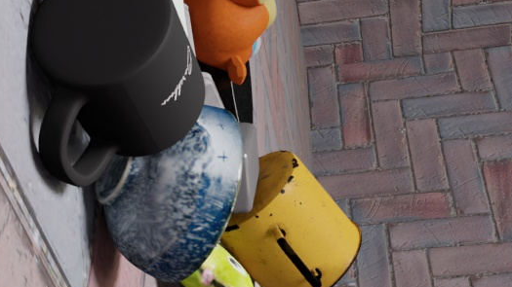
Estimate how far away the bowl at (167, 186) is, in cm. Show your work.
Endpoints: (105, 222), (242, 142)
Real size ~ 9.8 cm
Size in the image = sqrt((242 - 105)**2 + (222 - 142)**2) = 159 px
Focal length ~ 890 px
Distance from the camera = focal length * real size / size in the image = 890 * 9.8 / 159 = 54.9 cm
